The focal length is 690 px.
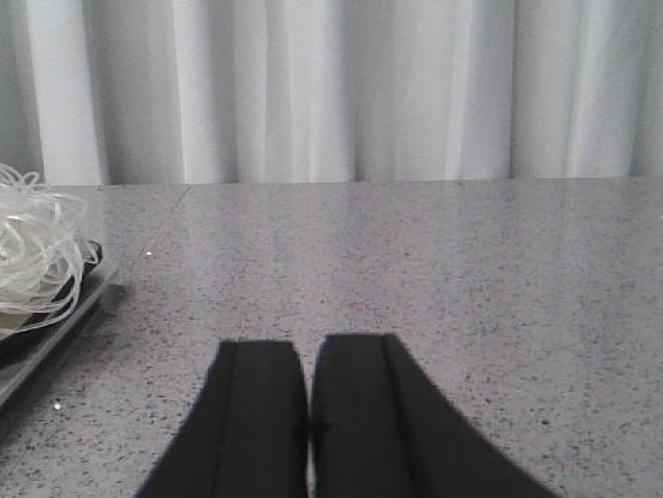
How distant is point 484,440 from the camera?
0.08 meters

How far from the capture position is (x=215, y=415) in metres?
0.09

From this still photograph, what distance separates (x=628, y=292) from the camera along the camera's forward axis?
46.9cm

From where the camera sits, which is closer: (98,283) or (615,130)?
(98,283)

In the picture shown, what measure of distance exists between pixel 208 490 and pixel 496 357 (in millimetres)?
337

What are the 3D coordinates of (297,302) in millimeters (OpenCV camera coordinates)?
(-22, 34, 452)

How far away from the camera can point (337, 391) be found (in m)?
0.09

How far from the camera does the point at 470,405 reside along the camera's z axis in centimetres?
34.8

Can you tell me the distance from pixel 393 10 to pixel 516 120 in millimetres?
174

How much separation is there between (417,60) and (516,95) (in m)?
0.11

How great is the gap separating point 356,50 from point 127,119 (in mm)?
260

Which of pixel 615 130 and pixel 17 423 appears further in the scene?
pixel 615 130

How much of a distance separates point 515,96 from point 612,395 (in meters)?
0.44

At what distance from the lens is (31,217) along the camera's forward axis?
0.34m

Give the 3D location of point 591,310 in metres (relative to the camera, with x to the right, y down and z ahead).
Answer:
(0.160, 0.037, 0.445)

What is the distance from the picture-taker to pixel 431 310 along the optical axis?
442 millimetres

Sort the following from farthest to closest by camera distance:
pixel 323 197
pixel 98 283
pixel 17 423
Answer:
pixel 323 197 → pixel 98 283 → pixel 17 423

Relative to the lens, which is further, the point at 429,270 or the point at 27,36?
the point at 27,36

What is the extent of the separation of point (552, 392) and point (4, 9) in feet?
2.16

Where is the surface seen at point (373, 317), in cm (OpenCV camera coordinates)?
(2.6, 4.2, 43.3)

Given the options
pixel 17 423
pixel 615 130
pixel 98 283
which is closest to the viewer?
pixel 17 423

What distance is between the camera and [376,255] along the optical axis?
1.733ft

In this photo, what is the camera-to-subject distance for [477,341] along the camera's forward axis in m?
0.41
